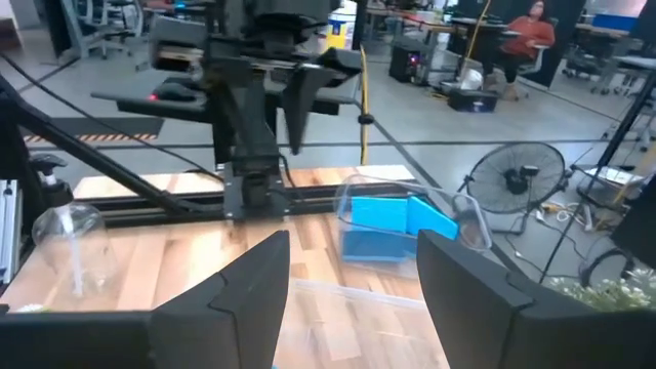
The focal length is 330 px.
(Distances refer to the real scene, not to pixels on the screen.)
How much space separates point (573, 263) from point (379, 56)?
5.292 metres

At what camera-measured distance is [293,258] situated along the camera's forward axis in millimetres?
567

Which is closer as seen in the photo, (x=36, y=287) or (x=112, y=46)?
(x=36, y=287)

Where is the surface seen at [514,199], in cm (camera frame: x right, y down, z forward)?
(116.2, 7.8, 202.4)

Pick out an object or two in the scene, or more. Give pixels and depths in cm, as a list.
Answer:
- person (522, 37): 423.2 cm

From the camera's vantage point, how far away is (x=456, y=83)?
4389mm

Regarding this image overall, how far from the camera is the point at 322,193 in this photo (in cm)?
72.7

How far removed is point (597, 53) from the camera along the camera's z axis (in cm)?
536.4

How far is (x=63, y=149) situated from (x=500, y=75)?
5.154m

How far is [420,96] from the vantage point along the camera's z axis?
4607 millimetres

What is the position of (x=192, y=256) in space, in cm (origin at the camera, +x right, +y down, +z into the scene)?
(-22.1, 11.7, 54.9)

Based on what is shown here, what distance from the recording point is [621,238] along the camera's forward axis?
80.30 inches

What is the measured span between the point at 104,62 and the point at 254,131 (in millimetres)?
5145

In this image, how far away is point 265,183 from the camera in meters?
0.634

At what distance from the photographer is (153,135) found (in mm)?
2819

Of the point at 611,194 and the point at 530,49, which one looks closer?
the point at 611,194

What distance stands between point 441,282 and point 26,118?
0.602 meters

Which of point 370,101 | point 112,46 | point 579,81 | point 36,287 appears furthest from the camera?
point 579,81
